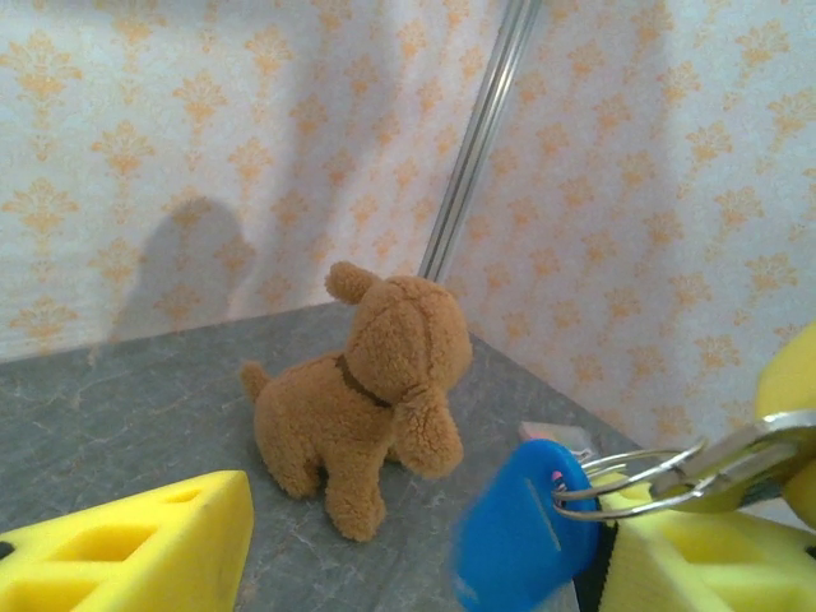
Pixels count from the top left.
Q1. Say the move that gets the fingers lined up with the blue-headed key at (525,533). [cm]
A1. Slide 2.1 cm right and 0.3 cm down.

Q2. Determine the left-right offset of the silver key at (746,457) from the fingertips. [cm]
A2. Around 4.1 cm right.

